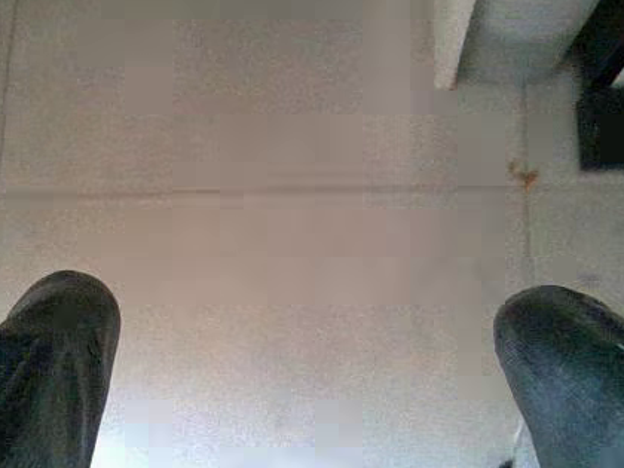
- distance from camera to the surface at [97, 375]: 0.083 m.
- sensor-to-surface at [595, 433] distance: 0.074 m.
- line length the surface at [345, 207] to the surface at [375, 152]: 0.067 m.
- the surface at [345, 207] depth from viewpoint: 0.657 m.
